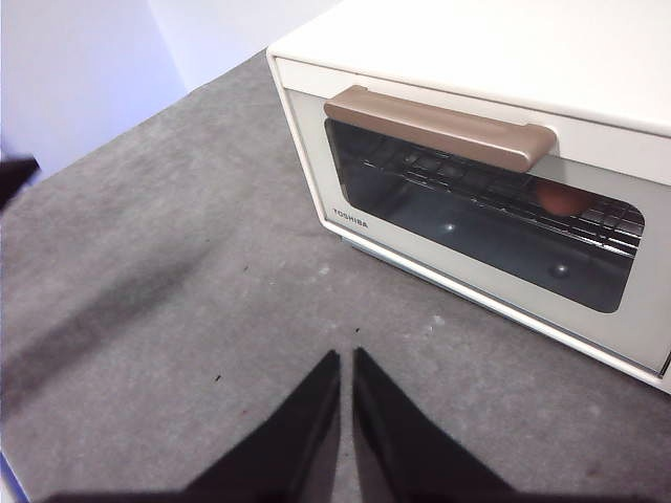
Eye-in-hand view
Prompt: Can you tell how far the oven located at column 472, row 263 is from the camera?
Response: Maybe 35 centimetres.

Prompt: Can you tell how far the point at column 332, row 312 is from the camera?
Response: Maybe 42 centimetres.

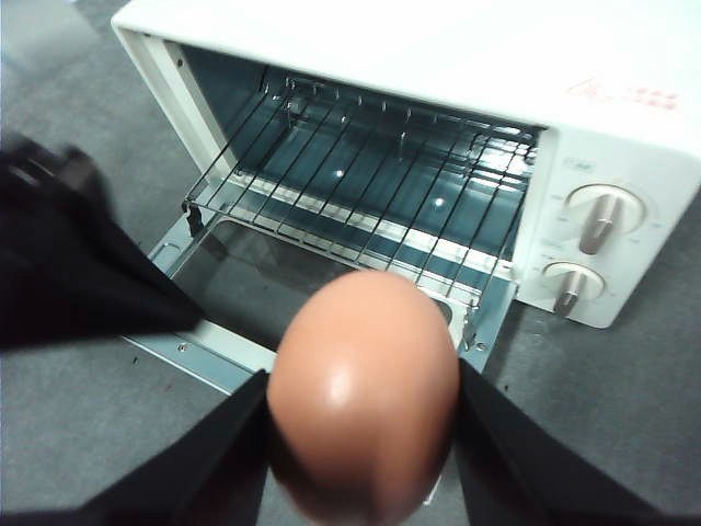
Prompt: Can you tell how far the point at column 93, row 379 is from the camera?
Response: Maybe 41 centimetres.

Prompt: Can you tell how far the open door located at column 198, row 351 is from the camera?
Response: Maybe 41 centimetres.

